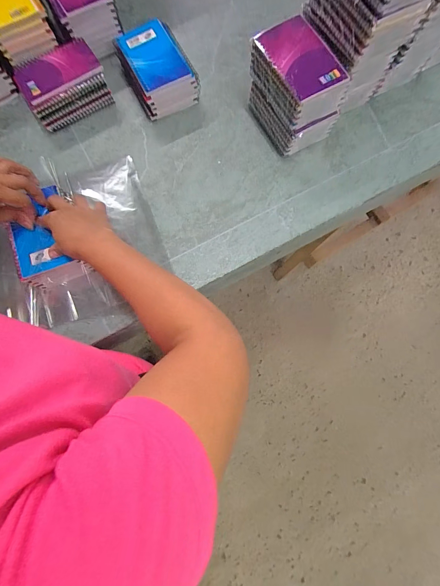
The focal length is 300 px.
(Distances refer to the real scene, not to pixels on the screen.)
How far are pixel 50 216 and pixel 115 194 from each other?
0.156m

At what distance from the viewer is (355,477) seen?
1.186 m

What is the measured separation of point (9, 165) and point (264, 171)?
0.392 meters

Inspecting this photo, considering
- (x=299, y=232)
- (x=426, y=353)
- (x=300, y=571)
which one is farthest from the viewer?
(x=426, y=353)

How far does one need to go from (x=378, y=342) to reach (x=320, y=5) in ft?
3.956

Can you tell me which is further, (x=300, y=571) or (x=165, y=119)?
(x=300, y=571)

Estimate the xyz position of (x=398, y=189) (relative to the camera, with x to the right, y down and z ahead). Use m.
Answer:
(0.312, -0.181, 0.527)

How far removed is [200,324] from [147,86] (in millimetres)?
462

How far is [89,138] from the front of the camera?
0.563 meters

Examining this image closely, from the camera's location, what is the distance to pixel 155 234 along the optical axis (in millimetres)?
506

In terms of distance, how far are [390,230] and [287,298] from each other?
1.919 feet

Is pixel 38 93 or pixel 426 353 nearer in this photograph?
pixel 38 93

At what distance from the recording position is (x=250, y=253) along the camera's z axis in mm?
490

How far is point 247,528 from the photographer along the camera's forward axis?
1161 millimetres

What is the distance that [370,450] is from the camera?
1.209 meters

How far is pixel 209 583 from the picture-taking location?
1124 mm

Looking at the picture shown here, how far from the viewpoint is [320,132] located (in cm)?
51.1

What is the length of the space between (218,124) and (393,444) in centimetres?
133.1

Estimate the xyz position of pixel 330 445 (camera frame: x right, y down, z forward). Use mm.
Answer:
(446, 619, 1210)

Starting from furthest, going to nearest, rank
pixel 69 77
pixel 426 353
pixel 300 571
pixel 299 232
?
pixel 426 353, pixel 300 571, pixel 69 77, pixel 299 232

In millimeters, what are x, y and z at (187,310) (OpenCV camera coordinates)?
(-31, 16, 278)

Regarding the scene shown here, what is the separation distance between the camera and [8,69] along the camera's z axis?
1.828ft

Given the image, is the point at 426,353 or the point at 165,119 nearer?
the point at 165,119
